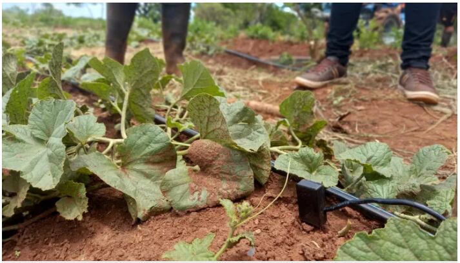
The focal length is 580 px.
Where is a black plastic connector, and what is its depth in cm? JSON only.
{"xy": [311, 203], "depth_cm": 94.1}
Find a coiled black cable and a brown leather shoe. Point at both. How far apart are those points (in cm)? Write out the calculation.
Coiled black cable: pixel (387, 202), depth ≈ 94.0 cm
Brown leather shoe: pixel (322, 73), depth ≈ 231.6 cm
Difference across the image ≈ 36.4 cm
Depth difference = 231.6 - 94.0 = 137.6 cm
Straight-line distance = sqrt(difference across the image^2 + depth difference^2) = sqrt(36.4^2 + 137.6^2) = 142.3 cm
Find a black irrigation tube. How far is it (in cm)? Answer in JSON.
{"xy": [329, 192], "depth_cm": 101.7}
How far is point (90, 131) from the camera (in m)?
1.001
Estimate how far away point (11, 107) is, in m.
1.041
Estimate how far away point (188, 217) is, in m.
0.974
